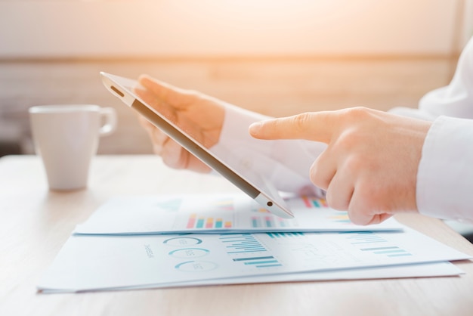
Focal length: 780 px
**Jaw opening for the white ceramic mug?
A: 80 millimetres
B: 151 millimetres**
A

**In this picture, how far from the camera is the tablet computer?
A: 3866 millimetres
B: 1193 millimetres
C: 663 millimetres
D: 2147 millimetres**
C

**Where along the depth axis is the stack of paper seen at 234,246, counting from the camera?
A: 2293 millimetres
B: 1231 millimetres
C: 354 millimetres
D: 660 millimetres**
D

